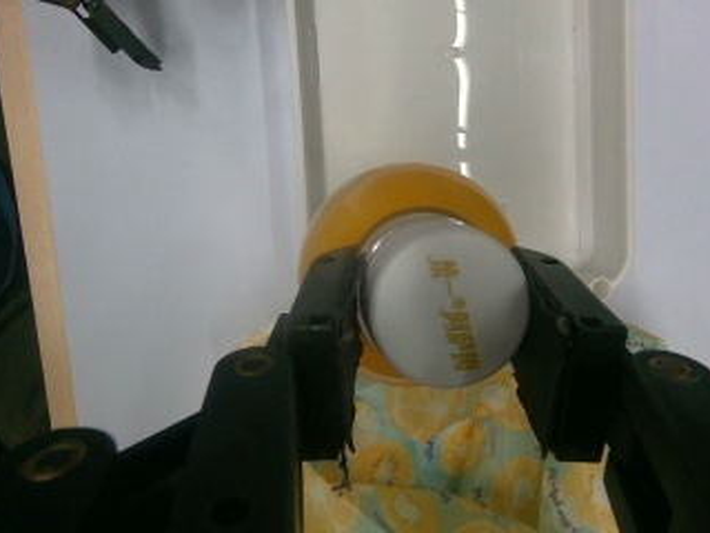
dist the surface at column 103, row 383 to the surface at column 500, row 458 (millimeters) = 256
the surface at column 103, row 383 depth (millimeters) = 304
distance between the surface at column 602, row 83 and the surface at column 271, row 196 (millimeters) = 224
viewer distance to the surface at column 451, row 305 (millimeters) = 88
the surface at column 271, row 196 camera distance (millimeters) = 304
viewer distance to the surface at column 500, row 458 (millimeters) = 313
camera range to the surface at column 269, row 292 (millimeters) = 310
